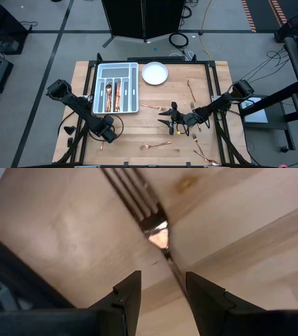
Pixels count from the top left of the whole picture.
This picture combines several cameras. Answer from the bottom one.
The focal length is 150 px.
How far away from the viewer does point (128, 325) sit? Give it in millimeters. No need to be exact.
I'd say 66 millimetres.
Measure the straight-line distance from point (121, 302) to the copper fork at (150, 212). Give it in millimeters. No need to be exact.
Best guess: 74 millimetres.
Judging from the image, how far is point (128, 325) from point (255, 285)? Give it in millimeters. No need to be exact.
They're about 129 millimetres apart.
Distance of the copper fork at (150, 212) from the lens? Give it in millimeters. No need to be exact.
That's 115 millimetres.
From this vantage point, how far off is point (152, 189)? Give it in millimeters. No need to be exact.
Looks like 107 millimetres.
